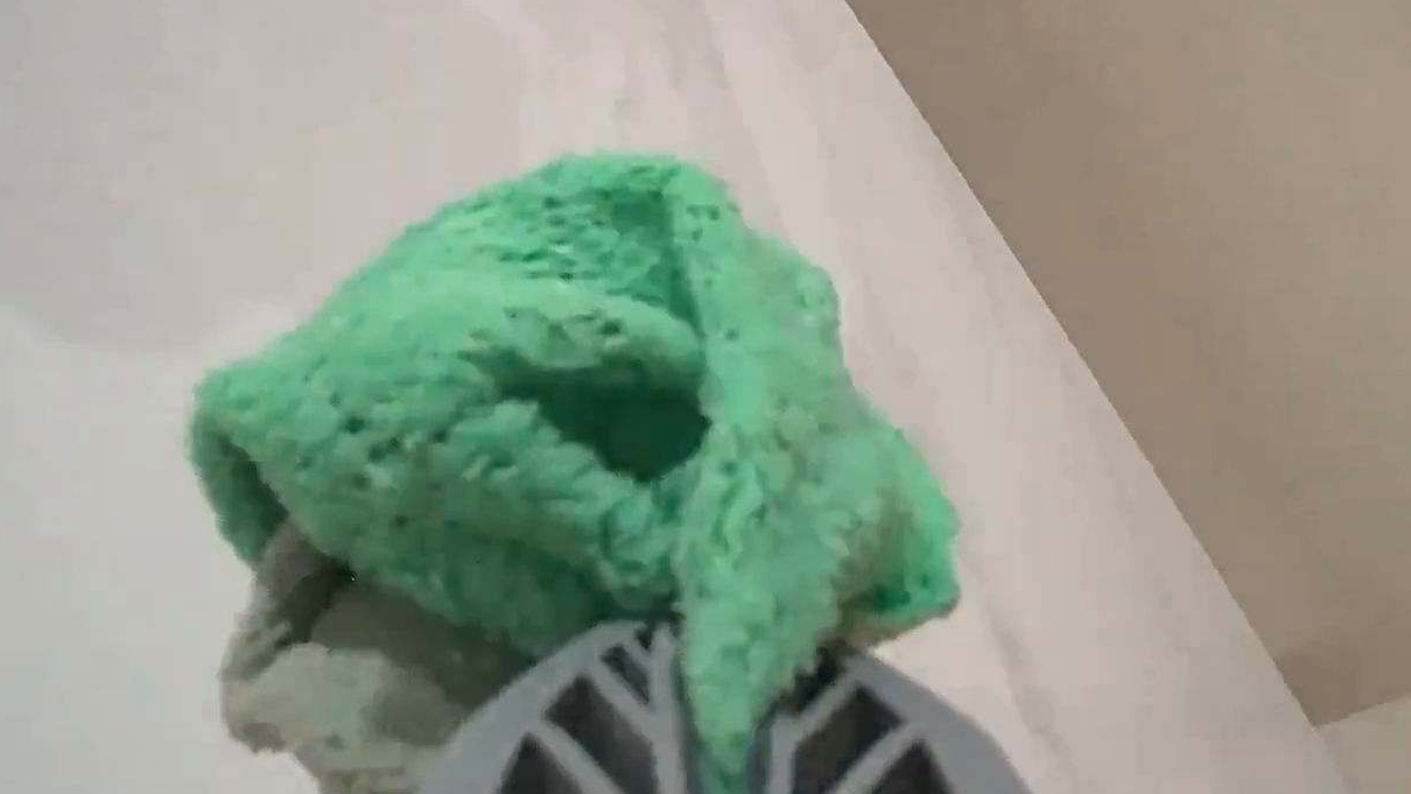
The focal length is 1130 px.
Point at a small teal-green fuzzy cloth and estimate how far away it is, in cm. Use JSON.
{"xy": [561, 449], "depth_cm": 10.3}
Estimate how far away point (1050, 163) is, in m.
0.90
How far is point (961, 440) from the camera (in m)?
0.51
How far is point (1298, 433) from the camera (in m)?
0.95
